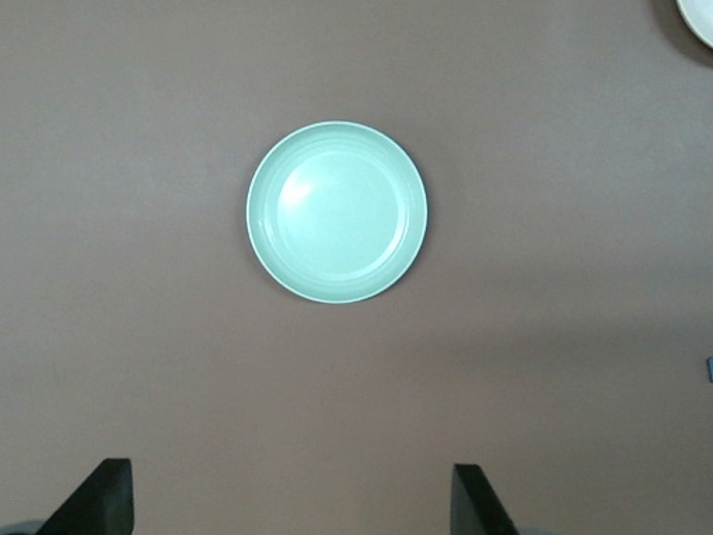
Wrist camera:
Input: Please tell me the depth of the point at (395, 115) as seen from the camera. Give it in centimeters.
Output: Around 61.7 centimeters
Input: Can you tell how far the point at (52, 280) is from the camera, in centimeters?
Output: Around 63.2 centimeters
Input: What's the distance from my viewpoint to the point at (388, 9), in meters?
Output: Around 0.605 meters
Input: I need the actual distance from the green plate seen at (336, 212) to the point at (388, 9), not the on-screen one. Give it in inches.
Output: Around 9.0 inches
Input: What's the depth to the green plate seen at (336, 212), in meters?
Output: Around 0.623 meters
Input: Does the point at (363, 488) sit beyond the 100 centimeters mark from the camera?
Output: No
